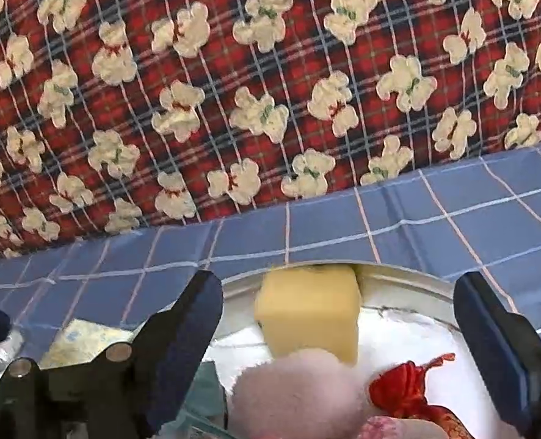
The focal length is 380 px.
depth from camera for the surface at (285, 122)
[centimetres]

45.2 centimetres

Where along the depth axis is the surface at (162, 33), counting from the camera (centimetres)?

38.2 centimetres

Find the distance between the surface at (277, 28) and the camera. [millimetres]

388 millimetres

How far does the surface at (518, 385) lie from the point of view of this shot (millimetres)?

62 millimetres

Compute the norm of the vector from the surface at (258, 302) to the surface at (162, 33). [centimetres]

31.9 centimetres

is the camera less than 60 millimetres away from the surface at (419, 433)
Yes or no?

No

